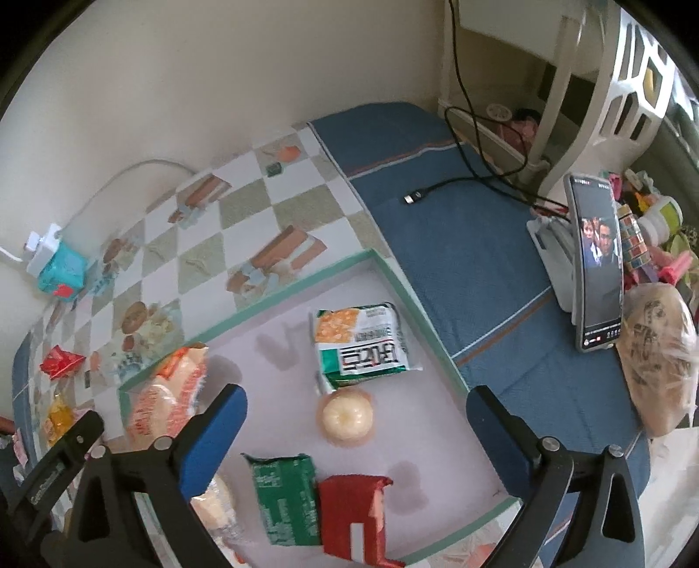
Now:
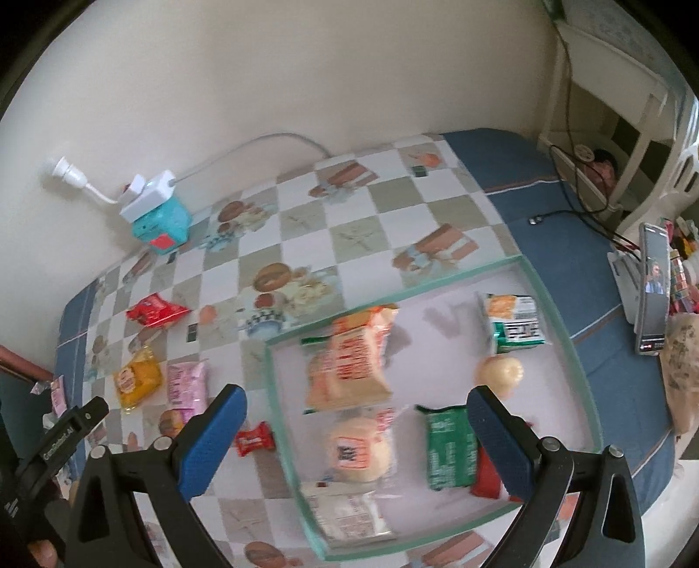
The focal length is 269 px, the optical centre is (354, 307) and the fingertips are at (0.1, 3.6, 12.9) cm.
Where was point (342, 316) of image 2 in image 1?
[159, 361]
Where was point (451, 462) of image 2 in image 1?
[286, 520]
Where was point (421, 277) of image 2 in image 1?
[255, 298]
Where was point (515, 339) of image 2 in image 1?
[355, 370]
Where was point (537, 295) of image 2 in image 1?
[400, 299]
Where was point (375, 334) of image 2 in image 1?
[186, 379]
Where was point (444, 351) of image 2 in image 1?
[277, 387]
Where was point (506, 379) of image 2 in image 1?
[336, 428]
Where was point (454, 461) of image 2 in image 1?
[289, 519]
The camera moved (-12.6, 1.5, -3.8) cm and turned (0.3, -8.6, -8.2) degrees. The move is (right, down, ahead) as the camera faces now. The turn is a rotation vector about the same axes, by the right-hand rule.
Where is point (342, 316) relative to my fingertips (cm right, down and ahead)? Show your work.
Match in image 1: (159, 361)
Lens distortion: too large to triangulate
Depth by eye ≈ 23.6 cm
Right of the camera = (x - centre x) · depth / focal length = (342 - 354) · 23.6 / 269 = -1.1 cm
Down from the camera = (y - centre y) · depth / focal length = (316 - 307) · 23.6 / 269 = 0.8 cm
Offset = (right, down, depth) - fingertips = (-1.1, 0.8, 23.6) - (0.1, 3.6, 12.9) = (-1.2, -2.8, 10.7) cm
Would closing now pinch that exact spot? no
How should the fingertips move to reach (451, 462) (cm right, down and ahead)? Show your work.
Match in image 1: (286, 520)
Lens distortion: too large to triangulate
Depth by eye ≈ 18.3 cm
Right of the camera ≈ 7.9 cm
Down from the camera ≈ 12.6 cm
Offset = (right, down, depth) - fingertips = (7.9, 12.6, 18.3) - (0.1, 3.6, 12.9) = (7.8, 9.0, 5.4) cm
Would closing now pinch that exact spot? no
